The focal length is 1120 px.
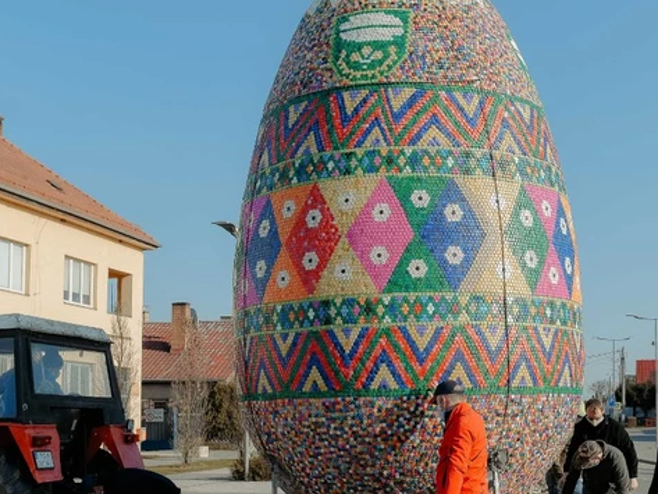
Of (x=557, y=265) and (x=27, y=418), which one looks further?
(x=27, y=418)

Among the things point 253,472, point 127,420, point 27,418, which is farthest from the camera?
point 253,472

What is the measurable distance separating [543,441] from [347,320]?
1.83 metres

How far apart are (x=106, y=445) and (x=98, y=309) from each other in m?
25.0

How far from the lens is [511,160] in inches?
336

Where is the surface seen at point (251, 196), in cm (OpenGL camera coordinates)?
(-63, 40, -912)

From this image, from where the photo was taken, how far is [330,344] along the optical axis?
26.7 feet

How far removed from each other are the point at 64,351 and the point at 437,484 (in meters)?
5.19

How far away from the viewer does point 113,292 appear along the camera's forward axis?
38462mm

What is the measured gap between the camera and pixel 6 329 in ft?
34.8

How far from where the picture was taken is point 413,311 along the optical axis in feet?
26.3

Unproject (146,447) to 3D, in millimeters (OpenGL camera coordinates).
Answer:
(-8299, -9120, -50716)

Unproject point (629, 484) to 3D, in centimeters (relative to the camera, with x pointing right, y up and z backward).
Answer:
(272, -215, -1012)

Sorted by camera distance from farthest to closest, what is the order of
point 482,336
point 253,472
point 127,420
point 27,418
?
point 253,472 → point 127,420 → point 27,418 → point 482,336

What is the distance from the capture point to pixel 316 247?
27.3 ft

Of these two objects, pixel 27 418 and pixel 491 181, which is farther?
pixel 27 418

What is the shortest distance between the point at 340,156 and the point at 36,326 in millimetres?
4005

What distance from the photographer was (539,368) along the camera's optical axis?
27.4ft

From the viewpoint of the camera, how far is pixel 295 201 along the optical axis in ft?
28.0

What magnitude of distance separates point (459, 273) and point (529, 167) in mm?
1149

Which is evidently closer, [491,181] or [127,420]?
[491,181]

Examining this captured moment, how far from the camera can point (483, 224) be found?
8.23 meters

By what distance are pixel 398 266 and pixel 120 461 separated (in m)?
4.48
